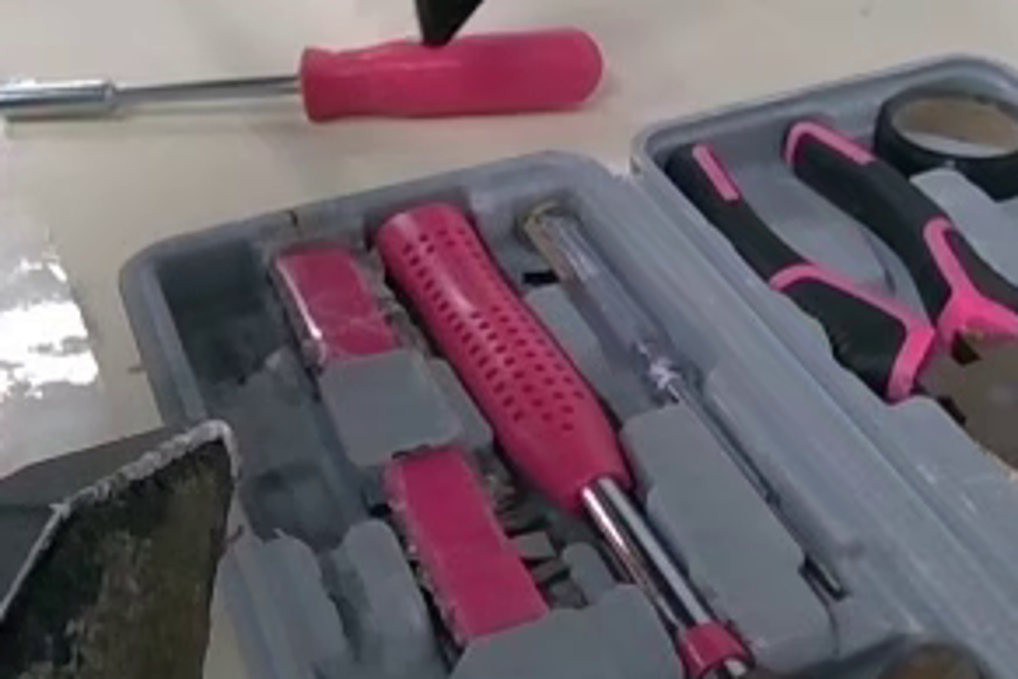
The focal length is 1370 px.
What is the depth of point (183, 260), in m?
0.305
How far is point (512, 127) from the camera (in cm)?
39.6
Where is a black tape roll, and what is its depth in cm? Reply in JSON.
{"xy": [935, 127], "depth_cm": 35.7}
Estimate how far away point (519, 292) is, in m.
0.324
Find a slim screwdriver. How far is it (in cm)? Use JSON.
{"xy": [509, 68], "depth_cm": 39.3}
